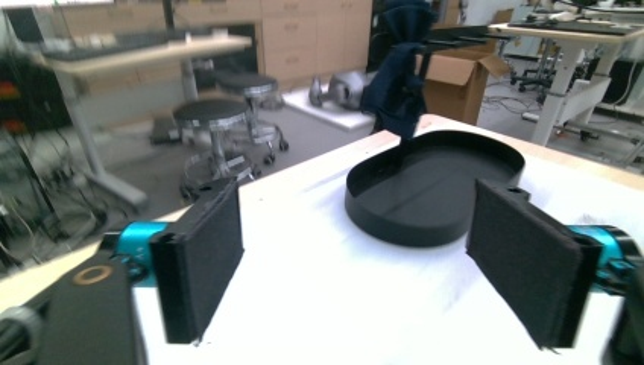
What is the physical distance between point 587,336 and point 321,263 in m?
0.224

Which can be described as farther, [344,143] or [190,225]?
[344,143]

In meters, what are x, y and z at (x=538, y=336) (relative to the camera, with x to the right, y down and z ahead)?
(0.049, 0.035, 0.073)

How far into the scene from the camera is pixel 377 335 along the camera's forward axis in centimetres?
26.0

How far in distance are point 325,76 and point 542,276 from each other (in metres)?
3.361

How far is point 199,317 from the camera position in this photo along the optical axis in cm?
7.4

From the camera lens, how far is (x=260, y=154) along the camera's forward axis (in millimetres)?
1902

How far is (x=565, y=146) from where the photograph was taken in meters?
2.099

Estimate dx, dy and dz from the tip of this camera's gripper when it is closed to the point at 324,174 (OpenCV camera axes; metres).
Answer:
(-0.007, -0.020, 0.365)

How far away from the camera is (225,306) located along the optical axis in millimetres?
281

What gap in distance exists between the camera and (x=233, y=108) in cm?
138.6

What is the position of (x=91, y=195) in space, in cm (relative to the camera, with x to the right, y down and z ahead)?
(-107.5, 6.0, 152.7)

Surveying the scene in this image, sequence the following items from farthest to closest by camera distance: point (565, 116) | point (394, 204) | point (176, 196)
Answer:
point (565, 116) > point (176, 196) > point (394, 204)

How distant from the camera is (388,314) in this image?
0.907ft

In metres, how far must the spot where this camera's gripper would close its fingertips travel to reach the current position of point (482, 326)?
0.225

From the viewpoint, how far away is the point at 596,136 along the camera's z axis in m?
2.241

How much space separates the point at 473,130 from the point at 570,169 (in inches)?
8.27

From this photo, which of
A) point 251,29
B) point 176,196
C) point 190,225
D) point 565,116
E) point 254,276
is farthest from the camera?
point 251,29

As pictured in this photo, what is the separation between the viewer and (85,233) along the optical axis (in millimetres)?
1306

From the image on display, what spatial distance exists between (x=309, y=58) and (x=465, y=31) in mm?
2836

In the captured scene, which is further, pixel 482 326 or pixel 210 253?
pixel 482 326

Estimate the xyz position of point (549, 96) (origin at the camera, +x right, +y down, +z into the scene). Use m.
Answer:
(1.225, -0.464, 1.767)

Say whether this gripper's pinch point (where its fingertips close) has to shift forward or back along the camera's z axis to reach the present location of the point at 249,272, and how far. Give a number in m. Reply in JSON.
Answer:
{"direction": "forward", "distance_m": 0.200}

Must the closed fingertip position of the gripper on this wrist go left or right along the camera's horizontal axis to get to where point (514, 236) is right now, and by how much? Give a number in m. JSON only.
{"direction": "right", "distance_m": 0.038}

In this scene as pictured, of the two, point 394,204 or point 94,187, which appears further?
point 94,187

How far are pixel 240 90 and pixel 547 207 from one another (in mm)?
1482

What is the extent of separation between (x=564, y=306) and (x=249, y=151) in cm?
191.3
